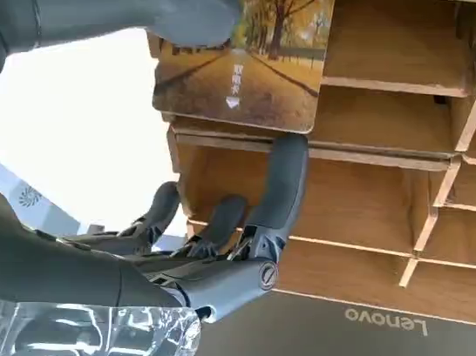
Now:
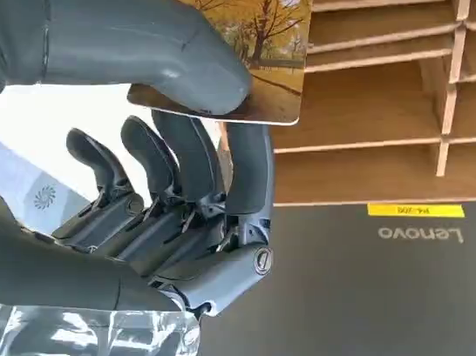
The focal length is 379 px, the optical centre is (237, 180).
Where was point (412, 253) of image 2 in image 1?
[374, 341]
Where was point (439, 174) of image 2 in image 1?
[402, 286]
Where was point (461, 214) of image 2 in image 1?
hidden
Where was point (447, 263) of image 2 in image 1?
out of view
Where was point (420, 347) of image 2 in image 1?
out of view
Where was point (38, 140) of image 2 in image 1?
[24, 159]
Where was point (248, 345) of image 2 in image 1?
out of view
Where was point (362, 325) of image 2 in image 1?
out of view
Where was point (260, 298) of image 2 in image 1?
out of view
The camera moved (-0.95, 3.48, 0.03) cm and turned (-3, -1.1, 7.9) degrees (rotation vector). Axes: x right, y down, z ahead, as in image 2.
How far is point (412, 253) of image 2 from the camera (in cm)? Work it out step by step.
Same point in image 1: (374, 341)
Lens distortion: small
Corrected for the turn = (374, 341) rotated by (3, 1.1, -7.9) degrees = (399, 299)
Disparity in y = 299 − 253 = 46 px
Pixels from centre = 299 − 180 = 119 px
Depth = (focal length × move down − pixels from centre × move ahead) / disparity = (379 × 3.48 − 119 × 0.03) / 46 = (1318.92 − 3.57) / 46 = 1315.35 / 46 = 28.6 cm
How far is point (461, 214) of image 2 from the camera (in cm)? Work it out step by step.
Same point in image 1: hidden, so can't triangulate
Estimated depth ≈ 29.8 cm
